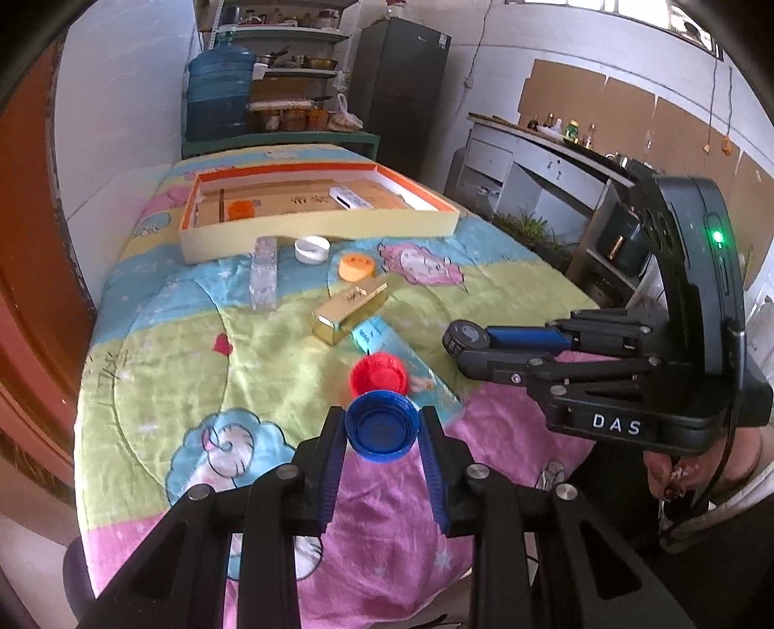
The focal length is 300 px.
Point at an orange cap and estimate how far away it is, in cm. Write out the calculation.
Location: (356, 267)
Edge pixels: (338, 267), (375, 267)
Apparent size = 375 - 338 = 37 px
True size ≈ 2.9 cm
Distance = focal length · true size / apparent size = 300 · 2.9 / 37 = 23.5 cm
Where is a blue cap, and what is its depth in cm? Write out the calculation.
Location: (382, 420)
Edge pixels: (382, 390), (382, 462)
Apparent size = 462 - 390 = 72 px
True size ≈ 3.1 cm
Distance = focal length · true size / apparent size = 300 · 3.1 / 72 = 12.9 cm
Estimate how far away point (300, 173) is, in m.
0.41
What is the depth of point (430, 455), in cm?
9.2
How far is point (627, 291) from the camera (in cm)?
96.5
